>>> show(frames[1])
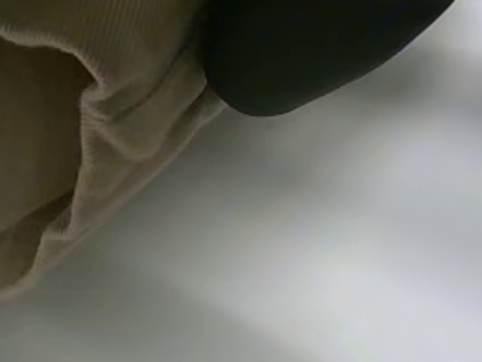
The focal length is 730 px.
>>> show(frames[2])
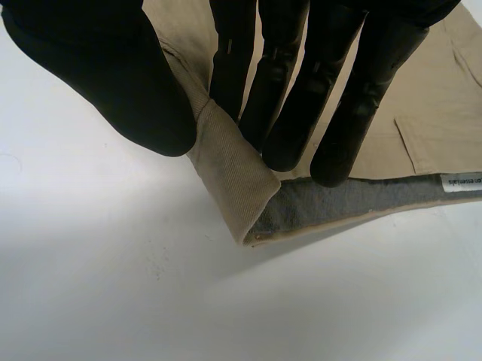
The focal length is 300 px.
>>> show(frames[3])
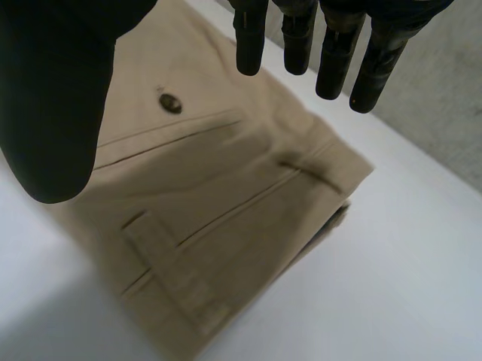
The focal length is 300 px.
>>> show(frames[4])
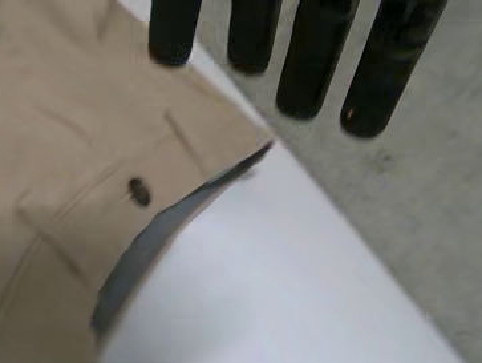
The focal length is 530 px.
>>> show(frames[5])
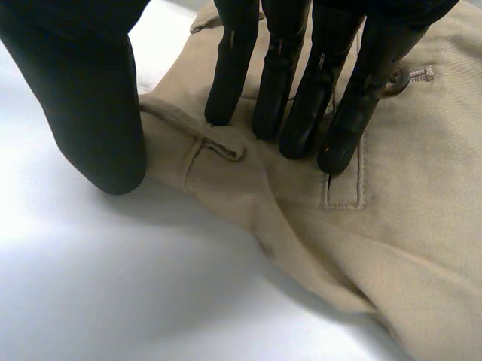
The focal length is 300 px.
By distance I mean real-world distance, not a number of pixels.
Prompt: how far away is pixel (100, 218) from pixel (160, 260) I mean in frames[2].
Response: Around 5.5 cm

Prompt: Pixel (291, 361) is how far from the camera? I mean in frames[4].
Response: Around 40.5 cm

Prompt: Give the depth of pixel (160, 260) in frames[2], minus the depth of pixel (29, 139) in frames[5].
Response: -4.2 cm

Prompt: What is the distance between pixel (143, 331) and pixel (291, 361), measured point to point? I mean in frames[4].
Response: Around 12.0 cm

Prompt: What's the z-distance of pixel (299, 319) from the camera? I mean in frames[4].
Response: Around 43.9 cm

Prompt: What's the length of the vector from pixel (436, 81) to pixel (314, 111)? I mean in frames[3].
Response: Around 24.0 cm

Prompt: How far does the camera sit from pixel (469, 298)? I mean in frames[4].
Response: Around 56.0 cm

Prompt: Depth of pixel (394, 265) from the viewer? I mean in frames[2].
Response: Around 23.9 cm

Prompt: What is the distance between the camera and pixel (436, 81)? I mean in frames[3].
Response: Around 52.5 cm

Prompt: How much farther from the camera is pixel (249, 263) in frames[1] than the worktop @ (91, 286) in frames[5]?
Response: 4.1 cm

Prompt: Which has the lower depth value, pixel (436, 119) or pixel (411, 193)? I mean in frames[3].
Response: Pixel (411, 193)

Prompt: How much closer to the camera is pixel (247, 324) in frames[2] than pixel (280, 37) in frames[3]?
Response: 42.9 cm

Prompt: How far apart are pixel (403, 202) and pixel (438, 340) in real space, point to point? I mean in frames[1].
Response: Around 4.7 cm

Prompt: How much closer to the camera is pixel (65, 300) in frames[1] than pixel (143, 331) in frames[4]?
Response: 11.8 cm

